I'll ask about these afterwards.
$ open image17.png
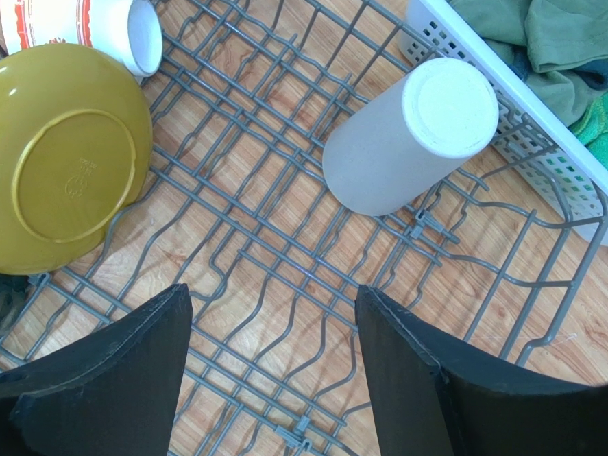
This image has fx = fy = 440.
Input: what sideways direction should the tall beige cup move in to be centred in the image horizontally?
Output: Left
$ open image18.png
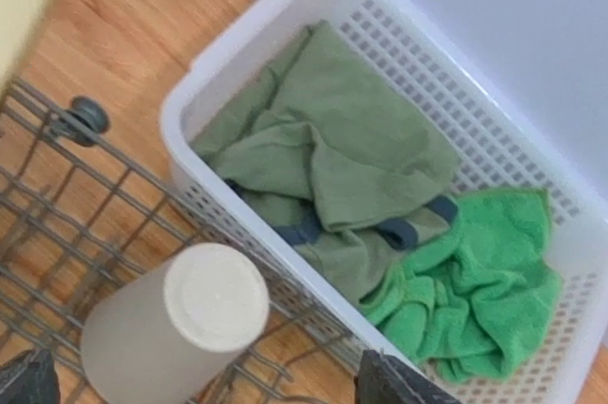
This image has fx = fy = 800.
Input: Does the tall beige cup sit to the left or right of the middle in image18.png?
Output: Left
